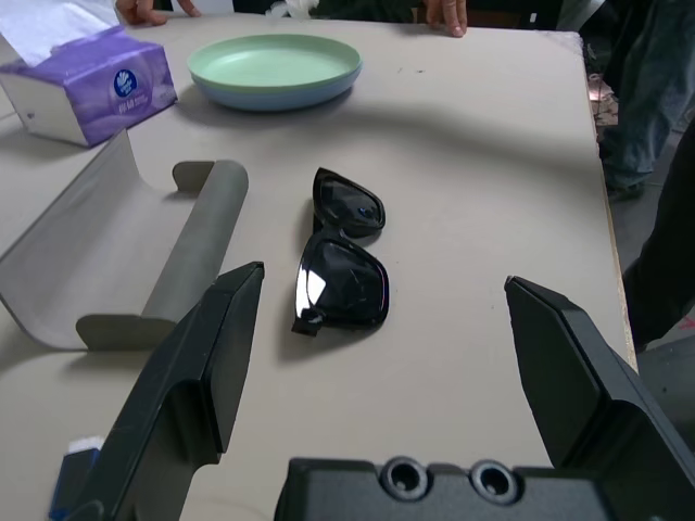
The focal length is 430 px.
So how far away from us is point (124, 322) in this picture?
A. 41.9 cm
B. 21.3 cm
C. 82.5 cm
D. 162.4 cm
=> B
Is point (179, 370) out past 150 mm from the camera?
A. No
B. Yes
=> A
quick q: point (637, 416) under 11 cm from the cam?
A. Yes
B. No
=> A
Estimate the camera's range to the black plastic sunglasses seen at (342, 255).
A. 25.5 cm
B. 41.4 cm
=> A
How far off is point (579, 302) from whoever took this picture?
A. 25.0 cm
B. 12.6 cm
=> A
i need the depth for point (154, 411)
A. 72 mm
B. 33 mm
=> A
